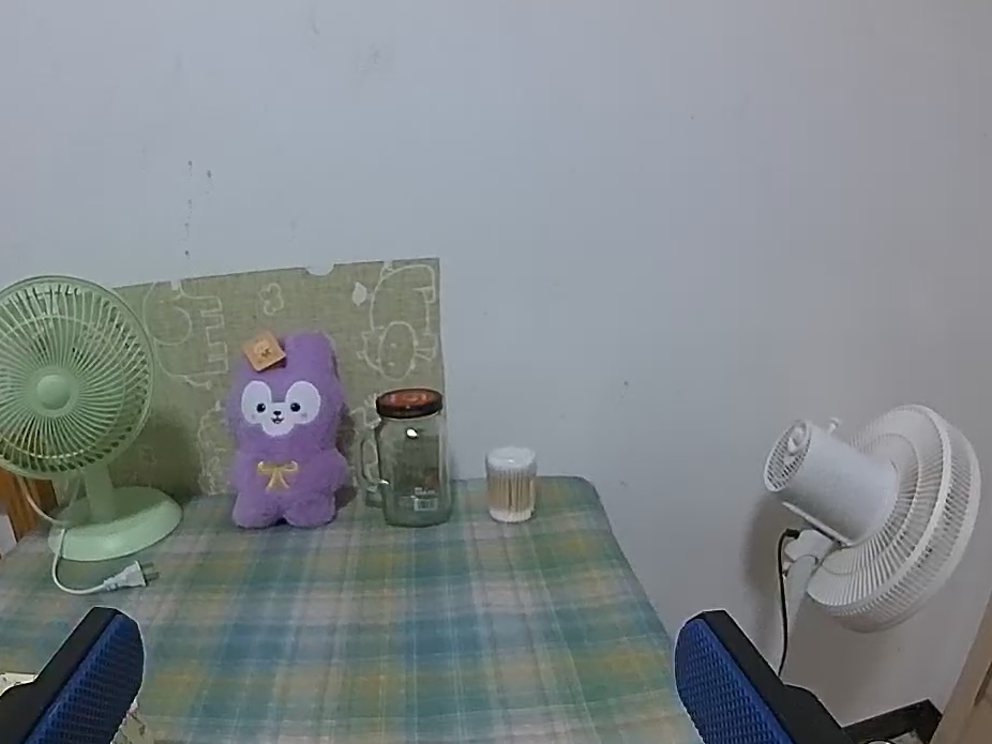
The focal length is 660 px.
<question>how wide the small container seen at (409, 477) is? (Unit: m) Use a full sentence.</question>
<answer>The span of the small container seen at (409, 477) from edge to edge is 0.075 m.</answer>
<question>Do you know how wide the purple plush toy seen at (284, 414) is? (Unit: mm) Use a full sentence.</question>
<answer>For the purple plush toy seen at (284, 414), the width is 121 mm.</answer>
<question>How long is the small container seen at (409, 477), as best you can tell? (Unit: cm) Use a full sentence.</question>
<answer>The actual length of the small container seen at (409, 477) is close to 15.0 cm.</answer>
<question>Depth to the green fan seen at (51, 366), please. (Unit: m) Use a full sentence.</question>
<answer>The estimated depth of the green fan seen at (51, 366) from the camera is 0.582 m.</answer>
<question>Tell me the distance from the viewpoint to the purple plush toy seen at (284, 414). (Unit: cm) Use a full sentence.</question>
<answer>The purple plush toy seen at (284, 414) appears at a camera distance of 72.7 cm.</answer>
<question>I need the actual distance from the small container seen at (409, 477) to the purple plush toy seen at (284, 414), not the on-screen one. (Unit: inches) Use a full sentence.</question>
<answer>The small container seen at (409, 477) and the purple plush toy seen at (284, 414) are 6.1 in apart.</answer>
